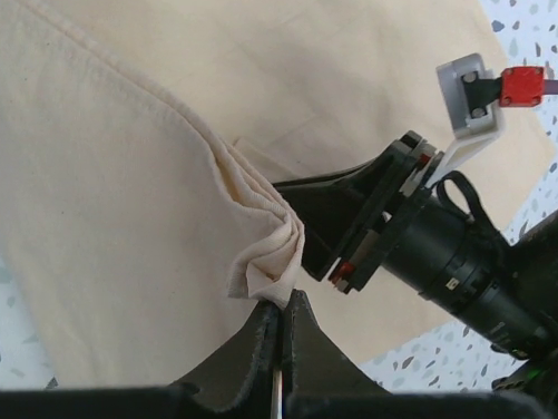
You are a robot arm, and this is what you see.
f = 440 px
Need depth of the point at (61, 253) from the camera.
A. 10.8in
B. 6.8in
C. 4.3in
A.
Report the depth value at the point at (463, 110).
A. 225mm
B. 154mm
A.
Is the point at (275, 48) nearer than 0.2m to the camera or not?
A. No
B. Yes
A.
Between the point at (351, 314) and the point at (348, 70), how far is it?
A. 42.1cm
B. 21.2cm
B.
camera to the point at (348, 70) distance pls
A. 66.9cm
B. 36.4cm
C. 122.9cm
B.
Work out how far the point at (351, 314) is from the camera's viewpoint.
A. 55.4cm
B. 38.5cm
B.
